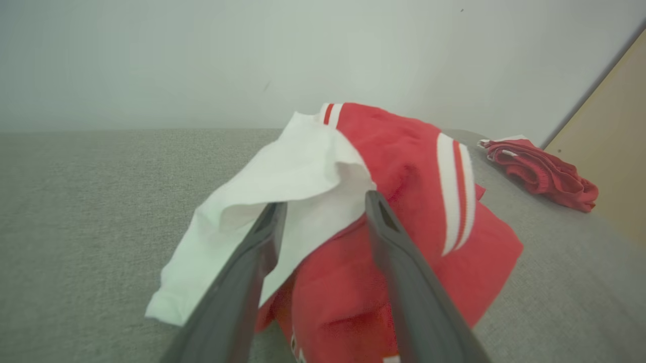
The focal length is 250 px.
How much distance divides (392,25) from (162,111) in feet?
1.421

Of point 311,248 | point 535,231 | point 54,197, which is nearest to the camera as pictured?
point 311,248

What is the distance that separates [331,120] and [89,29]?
36.9 cm

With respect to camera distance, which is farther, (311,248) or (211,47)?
(211,47)

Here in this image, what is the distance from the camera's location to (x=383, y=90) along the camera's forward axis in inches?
20.97

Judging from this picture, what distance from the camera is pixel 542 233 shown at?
1.022ft

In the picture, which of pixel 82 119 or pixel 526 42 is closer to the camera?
pixel 82 119

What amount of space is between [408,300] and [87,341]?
14.6cm

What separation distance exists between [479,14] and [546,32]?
0.921 ft

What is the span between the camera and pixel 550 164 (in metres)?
0.323

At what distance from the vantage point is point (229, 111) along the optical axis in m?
0.429

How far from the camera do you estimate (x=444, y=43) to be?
51.6 cm

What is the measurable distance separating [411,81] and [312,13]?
0.276 meters

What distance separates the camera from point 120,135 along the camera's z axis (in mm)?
227

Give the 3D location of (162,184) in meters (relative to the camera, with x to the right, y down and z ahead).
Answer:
(-0.128, -0.007, 0.191)

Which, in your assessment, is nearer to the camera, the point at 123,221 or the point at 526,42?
the point at 123,221

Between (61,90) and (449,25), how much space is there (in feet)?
2.233

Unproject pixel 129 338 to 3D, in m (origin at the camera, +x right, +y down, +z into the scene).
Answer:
(-0.095, 0.071, 0.113)

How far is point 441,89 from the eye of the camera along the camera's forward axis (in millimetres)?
598

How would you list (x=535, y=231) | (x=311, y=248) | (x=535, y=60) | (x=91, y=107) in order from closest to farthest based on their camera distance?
(x=311, y=248)
(x=535, y=231)
(x=91, y=107)
(x=535, y=60)

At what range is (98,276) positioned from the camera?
0.129 m

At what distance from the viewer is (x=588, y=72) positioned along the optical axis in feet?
2.684

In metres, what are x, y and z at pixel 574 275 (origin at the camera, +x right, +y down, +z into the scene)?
(0.293, 0.097, 0.269)
